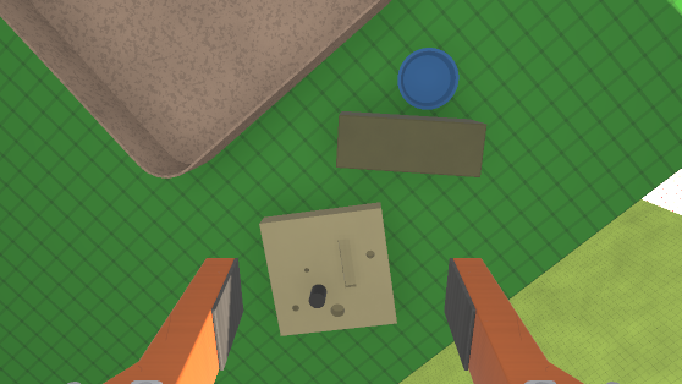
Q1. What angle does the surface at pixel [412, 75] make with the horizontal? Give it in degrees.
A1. 1

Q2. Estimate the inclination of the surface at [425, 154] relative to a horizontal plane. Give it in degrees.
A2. 0

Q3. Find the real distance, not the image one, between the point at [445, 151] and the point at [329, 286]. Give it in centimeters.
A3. 17

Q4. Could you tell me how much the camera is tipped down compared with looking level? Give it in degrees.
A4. 75

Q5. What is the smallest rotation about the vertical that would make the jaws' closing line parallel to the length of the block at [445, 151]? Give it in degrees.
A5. 3

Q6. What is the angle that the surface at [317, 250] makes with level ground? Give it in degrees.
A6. 0

